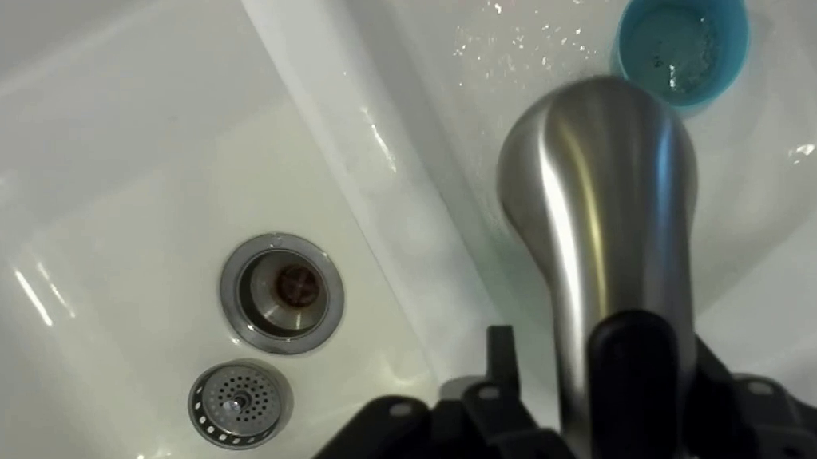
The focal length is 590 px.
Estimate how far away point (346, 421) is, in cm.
55.5
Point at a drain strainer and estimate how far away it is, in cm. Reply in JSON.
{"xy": [234, 405], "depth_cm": 53.3}
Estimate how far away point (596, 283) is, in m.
0.15
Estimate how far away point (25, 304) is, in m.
0.52
